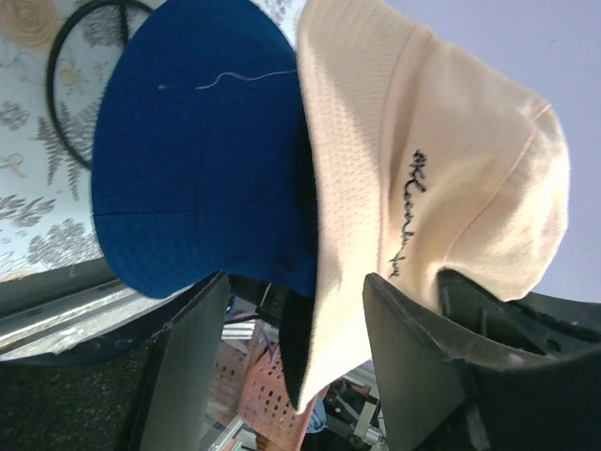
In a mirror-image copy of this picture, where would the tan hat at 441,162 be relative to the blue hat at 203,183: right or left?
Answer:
left
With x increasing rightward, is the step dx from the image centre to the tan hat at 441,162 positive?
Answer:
yes
